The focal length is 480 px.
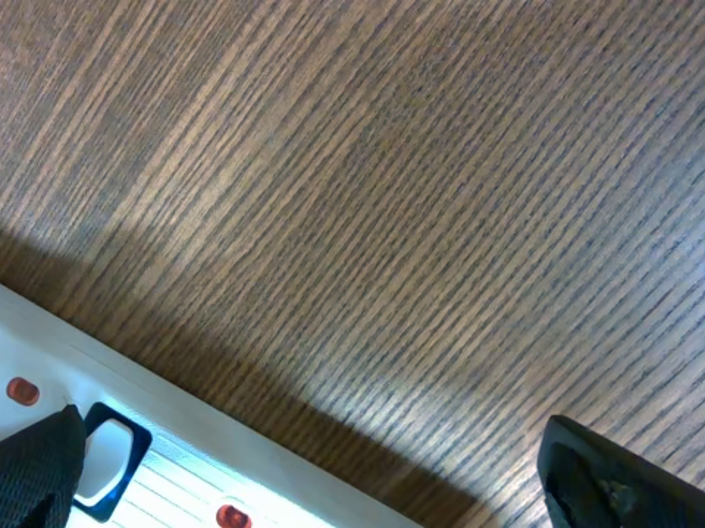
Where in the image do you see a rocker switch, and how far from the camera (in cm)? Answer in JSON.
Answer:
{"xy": [112, 455], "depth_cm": 9.8}

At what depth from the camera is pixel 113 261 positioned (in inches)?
4.61

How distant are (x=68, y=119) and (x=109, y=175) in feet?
0.06

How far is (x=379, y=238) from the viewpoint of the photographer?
109mm

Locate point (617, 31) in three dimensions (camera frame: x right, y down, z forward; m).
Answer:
(0.052, -0.046, 0.099)

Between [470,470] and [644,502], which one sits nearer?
[644,502]

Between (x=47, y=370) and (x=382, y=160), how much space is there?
89mm

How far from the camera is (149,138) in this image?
11.2 centimetres

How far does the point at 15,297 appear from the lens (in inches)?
4.62

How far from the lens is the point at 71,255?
0.12 m

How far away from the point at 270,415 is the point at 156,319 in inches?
1.49

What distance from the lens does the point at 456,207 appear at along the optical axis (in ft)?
0.35

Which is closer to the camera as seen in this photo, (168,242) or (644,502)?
(644,502)

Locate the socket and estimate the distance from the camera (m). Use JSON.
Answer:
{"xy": [9, 418], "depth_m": 0.099}

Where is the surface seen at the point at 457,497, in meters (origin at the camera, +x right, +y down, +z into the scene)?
(0.024, 0.055, 0.113)

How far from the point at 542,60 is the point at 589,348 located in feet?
0.20

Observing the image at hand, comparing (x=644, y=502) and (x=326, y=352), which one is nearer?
(x=644, y=502)

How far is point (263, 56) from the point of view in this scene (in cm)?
10.7

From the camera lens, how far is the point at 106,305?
119mm
